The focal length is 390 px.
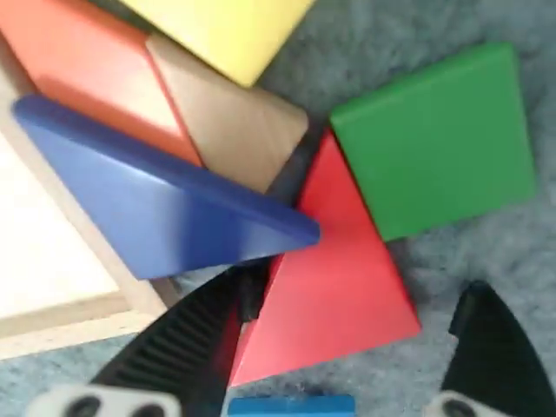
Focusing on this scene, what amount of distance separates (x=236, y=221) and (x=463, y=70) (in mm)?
57

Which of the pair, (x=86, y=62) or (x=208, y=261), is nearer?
(x=86, y=62)

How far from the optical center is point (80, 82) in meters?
0.082

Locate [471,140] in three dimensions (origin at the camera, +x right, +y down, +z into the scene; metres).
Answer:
(0.043, -0.014, 0.087)

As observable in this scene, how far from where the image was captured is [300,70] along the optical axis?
0.083 m

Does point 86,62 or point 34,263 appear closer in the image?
point 86,62

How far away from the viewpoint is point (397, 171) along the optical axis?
0.092m

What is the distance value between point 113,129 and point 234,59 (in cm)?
3.2

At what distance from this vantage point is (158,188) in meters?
0.088

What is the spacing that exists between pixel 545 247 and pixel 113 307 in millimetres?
126

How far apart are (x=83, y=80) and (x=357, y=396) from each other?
5.68 inches

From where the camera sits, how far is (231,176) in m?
0.098

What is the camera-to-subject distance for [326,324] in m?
0.125

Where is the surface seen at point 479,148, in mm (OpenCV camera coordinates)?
(45, -12, 88)

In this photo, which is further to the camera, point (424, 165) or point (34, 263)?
point (34, 263)

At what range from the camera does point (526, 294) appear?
0.119 meters

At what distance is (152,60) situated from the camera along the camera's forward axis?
8.0 cm
